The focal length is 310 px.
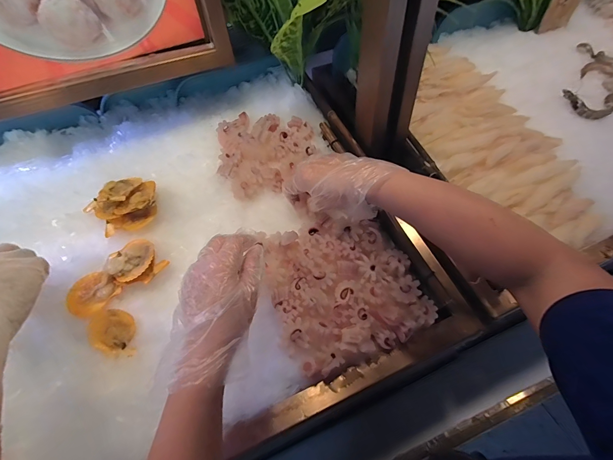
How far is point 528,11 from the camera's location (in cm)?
66.7

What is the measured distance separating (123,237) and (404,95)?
44.5 centimetres

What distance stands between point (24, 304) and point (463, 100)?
734 millimetres

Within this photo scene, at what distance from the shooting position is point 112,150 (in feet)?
1.702

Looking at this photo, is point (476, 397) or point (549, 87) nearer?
point (476, 397)

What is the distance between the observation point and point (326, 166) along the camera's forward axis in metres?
0.390

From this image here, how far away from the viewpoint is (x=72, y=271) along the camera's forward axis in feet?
1.385

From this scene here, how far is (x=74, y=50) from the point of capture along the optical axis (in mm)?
415

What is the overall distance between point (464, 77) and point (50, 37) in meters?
0.683

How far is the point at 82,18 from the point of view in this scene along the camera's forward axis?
398mm

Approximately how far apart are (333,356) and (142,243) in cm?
29.8

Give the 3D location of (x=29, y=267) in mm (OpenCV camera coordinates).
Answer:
(-315, 42, 349)

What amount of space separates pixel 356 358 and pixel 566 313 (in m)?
0.223

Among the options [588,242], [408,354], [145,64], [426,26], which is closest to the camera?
[426,26]

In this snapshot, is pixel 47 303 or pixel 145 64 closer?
pixel 47 303

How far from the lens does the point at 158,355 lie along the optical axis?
15.22 inches

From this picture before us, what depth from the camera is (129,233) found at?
44.3 cm

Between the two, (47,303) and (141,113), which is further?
(141,113)

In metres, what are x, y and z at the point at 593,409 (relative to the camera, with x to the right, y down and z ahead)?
(0.223, 0.139, 0.239)

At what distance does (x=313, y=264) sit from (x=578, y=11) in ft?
3.049

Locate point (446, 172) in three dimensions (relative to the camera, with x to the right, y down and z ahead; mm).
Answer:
(235, -97, 516)

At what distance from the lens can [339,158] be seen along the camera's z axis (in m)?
0.392

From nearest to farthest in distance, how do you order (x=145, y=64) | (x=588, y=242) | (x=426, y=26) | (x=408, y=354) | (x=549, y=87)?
1. (x=426, y=26)
2. (x=408, y=354)
3. (x=145, y=64)
4. (x=588, y=242)
5. (x=549, y=87)
